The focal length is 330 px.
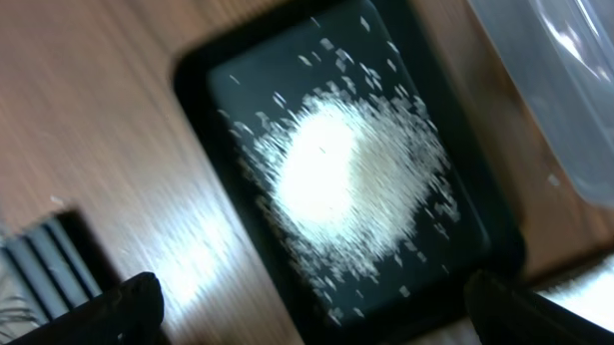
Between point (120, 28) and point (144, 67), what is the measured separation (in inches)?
1.54

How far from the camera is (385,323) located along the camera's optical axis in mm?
285

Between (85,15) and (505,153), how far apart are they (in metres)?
0.383

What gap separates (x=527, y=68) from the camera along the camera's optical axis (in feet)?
0.892

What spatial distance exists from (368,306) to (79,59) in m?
0.333

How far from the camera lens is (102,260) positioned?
290 millimetres

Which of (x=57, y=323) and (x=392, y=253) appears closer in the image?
(x=57, y=323)

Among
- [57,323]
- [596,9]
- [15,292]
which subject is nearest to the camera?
[57,323]

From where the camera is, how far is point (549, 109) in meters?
0.274

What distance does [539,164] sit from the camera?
278mm

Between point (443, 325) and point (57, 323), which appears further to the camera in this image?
point (443, 325)

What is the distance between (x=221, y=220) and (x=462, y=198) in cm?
21.2

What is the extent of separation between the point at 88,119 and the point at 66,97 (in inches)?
1.06

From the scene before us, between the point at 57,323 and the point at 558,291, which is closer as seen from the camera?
the point at 57,323

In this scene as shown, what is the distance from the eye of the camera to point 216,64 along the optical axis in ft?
0.898

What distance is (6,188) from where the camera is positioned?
289 mm

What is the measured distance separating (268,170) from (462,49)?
196 millimetres

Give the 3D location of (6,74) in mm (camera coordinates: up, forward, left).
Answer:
(86, 285, 262)

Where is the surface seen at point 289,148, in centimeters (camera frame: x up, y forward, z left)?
(2.1, 27.9, 1.5)

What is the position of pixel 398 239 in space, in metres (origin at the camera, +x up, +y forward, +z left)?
(-0.059, 0.281, -0.080)

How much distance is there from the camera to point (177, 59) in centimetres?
27.8

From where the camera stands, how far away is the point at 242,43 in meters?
0.268

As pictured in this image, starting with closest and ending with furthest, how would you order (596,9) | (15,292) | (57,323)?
1. (57,323)
2. (596,9)
3. (15,292)
